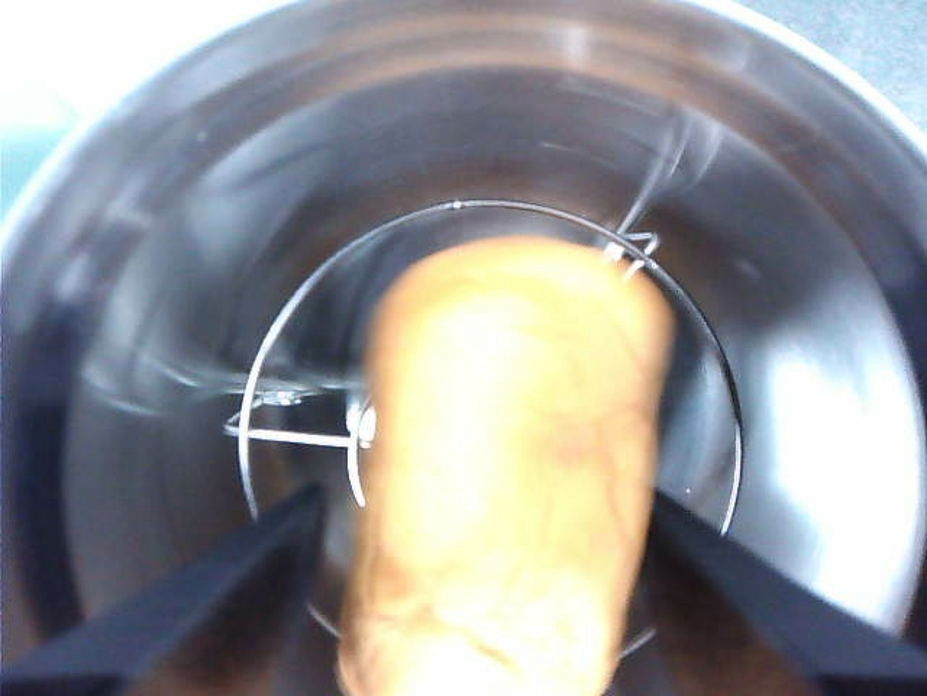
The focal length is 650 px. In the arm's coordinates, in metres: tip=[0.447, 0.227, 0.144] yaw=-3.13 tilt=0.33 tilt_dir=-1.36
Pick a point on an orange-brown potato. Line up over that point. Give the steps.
Orange-brown potato: pixel (507, 464)
Going straight down, the gripper lands at: (480, 502)
Gap right in the image ≈ 0.005 m
Gap up in the image ≈ 0.015 m
Image right, in the arm's axes = (cos(yaw), sin(yaw)) = (cos(-3.13), sin(-3.13)) = (-1.000, -0.012)
Image up, in the arm's axes = (-sin(yaw), cos(yaw)) = (0.012, -1.000)
Move = gap right × image right + gap up × image up = 0.005 × (-1.000, -0.012) + 0.015 × (0.012, -1.000) = (-0.005, -0.015) m
Goal = tip + move = (0.447, 0.227) + (-0.005, -0.015) = (0.442, 0.212) m
Length of the move = √((-0.005)² + (-0.015)²) = 0.016 m
Lined up already (within 0.02 m)? 0.016 < 0.02, so yes
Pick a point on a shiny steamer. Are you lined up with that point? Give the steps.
Shiny steamer: pixel (811, 290)
Going straight down, the gripper lands at: (480, 502)
Gap right in the image ≈ 0.064 m
Gap up in the image ≈ 0.041 m
Image right, in the arm's axes = (cos(yaw), sin(yaw)) = (cos(-3.13), sin(-3.13)) = (-1.000, -0.012)
Image up, in the arm's axes = (-sin(yaw), cos(yaw)) = (0.012, -1.000)
Move = gap right × image right + gap up × image up = 0.064 × (-1.000, -0.012) + 0.041 × (0.012, -1.000) = (-0.064, -0.042) m
Goal = tip + move = (0.447, 0.227) + (-0.064, -0.042) = (0.383, 0.185) m
Length of the move = √((-0.064)² + (-0.042)²) = 0.077 m
Lined up (within 0.02 m)? 0.077 ≥ 0.02, so no
